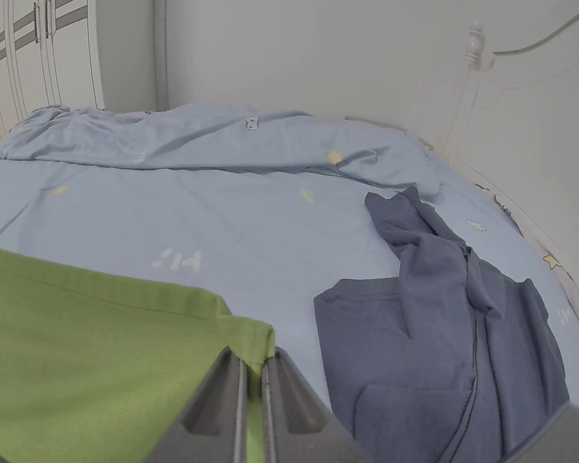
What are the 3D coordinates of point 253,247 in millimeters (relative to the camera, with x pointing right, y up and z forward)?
(-40, -18, 252)

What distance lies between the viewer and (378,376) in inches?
6.05

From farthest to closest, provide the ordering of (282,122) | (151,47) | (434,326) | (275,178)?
(151,47) → (282,122) → (275,178) → (434,326)

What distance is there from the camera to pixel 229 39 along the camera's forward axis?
99.8cm

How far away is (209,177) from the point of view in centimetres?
36.9

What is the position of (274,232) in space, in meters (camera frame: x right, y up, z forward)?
(-0.018, -0.001, 0.280)

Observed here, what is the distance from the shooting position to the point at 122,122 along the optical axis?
484 mm

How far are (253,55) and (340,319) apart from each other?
1380mm

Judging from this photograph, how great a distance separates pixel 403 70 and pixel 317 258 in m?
1.401

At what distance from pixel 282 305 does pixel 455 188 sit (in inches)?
22.94

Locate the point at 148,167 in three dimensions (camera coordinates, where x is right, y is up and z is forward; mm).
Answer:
(-261, 122, 366)

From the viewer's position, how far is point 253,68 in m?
1.102

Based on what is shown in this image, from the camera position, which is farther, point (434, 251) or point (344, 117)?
point (344, 117)

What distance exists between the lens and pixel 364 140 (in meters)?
0.467

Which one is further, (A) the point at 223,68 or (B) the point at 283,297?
(A) the point at 223,68

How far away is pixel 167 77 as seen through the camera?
3.619 ft

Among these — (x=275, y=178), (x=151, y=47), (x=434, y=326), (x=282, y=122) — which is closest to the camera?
(x=434, y=326)

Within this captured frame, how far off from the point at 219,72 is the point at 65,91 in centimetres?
86.1

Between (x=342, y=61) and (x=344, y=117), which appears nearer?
(x=342, y=61)

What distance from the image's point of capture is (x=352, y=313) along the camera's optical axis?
19.9 centimetres

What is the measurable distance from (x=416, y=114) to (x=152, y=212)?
142.4 cm

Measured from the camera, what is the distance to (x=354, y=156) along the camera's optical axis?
450mm

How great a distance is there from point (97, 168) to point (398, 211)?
561mm
